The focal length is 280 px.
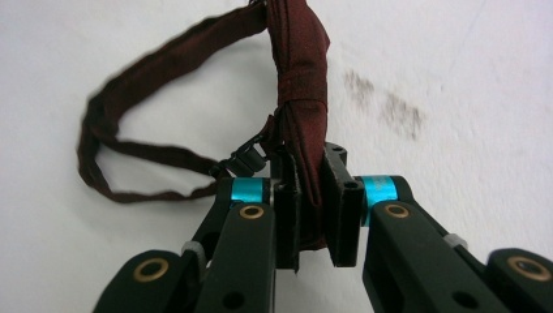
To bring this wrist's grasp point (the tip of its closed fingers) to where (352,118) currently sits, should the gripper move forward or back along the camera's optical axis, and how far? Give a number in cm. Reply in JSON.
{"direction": "forward", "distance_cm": 4.0}

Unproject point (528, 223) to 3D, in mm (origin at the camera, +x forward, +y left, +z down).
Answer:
(129, -116, 31)

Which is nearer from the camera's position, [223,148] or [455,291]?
[455,291]

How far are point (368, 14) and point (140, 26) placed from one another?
0.15m

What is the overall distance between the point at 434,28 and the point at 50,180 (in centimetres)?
24.5

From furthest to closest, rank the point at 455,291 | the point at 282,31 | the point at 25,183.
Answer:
the point at 25,183
the point at 282,31
the point at 455,291

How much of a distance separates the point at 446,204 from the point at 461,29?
14.0cm

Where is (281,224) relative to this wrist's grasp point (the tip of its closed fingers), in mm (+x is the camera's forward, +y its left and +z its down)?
(-34, 8, 13)

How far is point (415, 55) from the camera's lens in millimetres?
181

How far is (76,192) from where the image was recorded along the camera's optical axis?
4.86 inches

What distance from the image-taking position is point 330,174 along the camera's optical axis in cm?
8.4

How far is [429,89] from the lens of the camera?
0.17m

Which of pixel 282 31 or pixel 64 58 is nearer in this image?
pixel 282 31

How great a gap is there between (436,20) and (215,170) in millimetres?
195

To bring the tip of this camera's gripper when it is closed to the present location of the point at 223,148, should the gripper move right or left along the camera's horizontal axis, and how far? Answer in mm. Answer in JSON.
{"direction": "left", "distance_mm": 35}

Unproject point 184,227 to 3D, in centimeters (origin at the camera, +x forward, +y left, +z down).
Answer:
(11.9, 3.9, 3.0)

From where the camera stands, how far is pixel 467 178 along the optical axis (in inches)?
5.47

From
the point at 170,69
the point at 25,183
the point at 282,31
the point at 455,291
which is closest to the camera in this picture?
the point at 455,291

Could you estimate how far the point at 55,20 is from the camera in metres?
0.17

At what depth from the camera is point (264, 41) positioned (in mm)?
178

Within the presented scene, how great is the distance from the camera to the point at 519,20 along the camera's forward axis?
20.8 centimetres

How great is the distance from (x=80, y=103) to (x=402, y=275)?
164mm

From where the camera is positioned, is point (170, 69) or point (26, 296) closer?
point (26, 296)

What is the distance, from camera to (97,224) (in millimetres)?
117

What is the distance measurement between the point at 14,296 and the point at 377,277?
0.13 metres

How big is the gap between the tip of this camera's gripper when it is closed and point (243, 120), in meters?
0.05

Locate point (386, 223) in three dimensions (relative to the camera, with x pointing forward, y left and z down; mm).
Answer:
(63, -25, 15)
